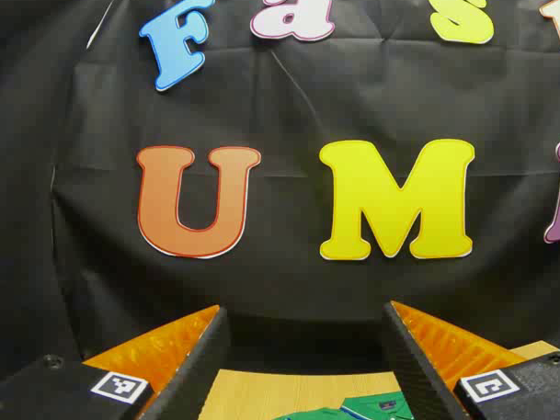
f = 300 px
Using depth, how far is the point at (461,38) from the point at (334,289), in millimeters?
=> about 687 mm
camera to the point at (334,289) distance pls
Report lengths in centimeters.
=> about 54.7 cm
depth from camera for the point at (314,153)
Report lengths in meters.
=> about 0.542 m
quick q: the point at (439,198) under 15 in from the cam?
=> nope
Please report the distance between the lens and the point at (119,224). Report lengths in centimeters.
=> about 59.3 cm
